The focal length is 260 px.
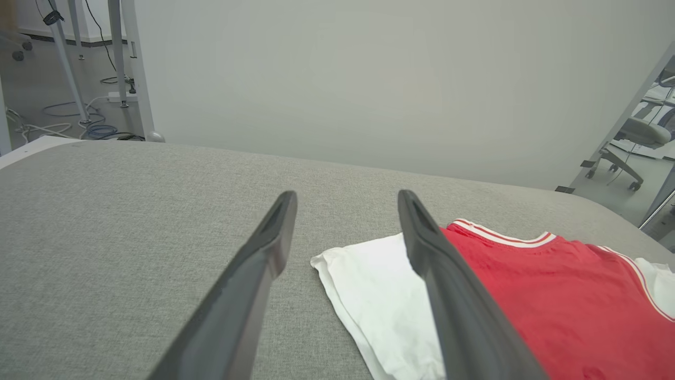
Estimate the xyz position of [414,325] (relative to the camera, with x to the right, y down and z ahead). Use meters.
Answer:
(0.064, 0.118, 0.208)

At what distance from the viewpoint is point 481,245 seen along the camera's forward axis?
301 millimetres

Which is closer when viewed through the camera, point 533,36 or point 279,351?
point 279,351

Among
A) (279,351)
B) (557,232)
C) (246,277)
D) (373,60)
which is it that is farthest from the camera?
(373,60)

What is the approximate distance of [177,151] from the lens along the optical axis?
1.287ft

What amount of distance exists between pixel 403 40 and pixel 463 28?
5.02 inches

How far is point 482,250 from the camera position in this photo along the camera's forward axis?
0.955 ft

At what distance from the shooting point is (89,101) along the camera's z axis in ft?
4.368

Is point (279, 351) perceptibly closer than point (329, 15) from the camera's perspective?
Yes

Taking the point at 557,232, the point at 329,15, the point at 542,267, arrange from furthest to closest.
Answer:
the point at 329,15
the point at 557,232
the point at 542,267

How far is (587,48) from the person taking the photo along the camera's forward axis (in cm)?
55.1

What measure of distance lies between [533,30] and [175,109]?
83.5 centimetres

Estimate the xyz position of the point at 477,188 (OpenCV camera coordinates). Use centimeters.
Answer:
(26.3, 1.4, 47.8)

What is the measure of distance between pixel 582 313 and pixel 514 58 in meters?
0.548

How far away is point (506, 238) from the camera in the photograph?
32.5 centimetres

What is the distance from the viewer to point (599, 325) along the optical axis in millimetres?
217

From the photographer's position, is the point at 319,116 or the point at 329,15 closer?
the point at 329,15

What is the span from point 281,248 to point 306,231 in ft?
0.654

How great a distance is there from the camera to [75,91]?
1.068 m

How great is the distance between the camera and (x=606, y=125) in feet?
2.132

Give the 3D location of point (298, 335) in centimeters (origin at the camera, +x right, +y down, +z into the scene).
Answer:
(-2.8, 11.5, 19.0)

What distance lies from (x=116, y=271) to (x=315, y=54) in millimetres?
515

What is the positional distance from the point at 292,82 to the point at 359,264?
475 millimetres
